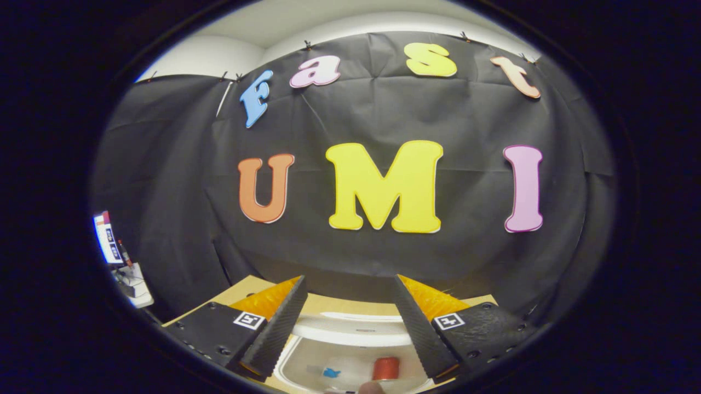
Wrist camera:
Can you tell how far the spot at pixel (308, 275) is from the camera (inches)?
approximately 25.1 inches
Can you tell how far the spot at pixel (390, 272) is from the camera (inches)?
approximately 21.4 inches
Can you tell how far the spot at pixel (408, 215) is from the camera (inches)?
approximately 19.5 inches
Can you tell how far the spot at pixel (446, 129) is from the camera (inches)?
approximately 16.7 inches
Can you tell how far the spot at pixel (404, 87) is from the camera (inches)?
approximately 17.4 inches
